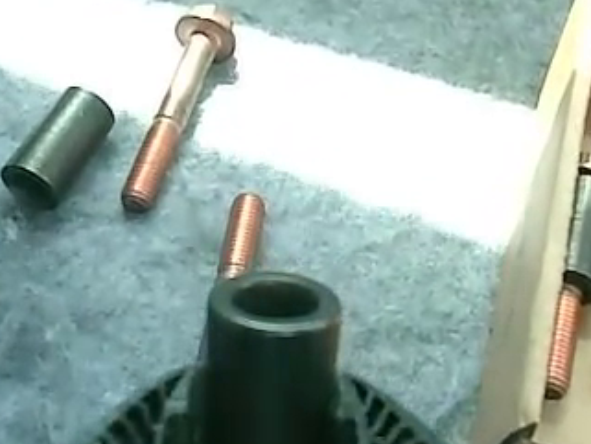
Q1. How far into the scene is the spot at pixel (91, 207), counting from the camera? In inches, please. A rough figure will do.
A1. 9in

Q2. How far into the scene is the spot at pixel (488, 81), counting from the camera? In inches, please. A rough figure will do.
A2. 11in

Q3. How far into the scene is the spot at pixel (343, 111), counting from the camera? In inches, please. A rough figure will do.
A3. 10in

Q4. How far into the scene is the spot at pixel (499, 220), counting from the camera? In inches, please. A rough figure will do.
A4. 10in

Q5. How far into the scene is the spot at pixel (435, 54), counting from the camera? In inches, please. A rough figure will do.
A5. 11in

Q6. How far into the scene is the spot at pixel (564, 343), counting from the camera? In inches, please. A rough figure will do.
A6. 8in

